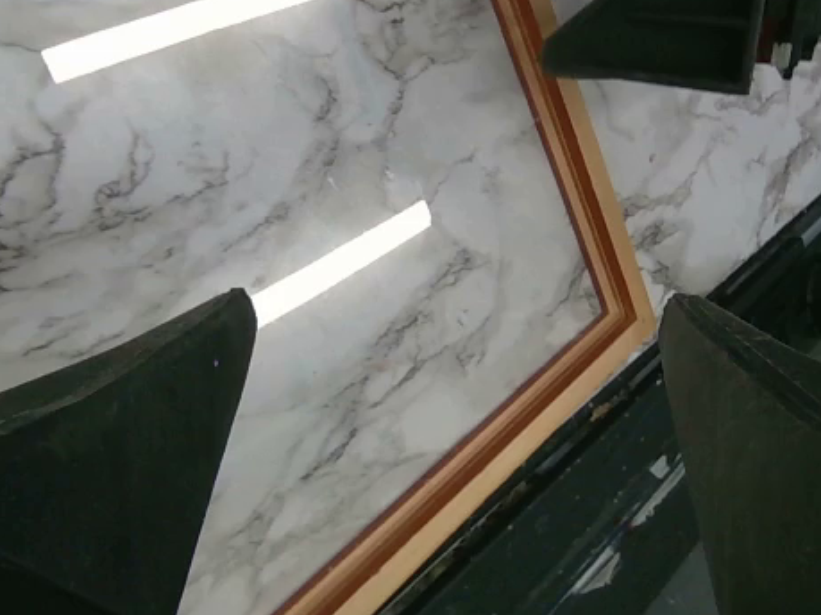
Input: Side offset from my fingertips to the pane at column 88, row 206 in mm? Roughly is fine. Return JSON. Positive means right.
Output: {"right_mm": -129}
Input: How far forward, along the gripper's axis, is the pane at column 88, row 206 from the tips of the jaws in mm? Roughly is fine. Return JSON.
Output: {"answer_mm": 75}
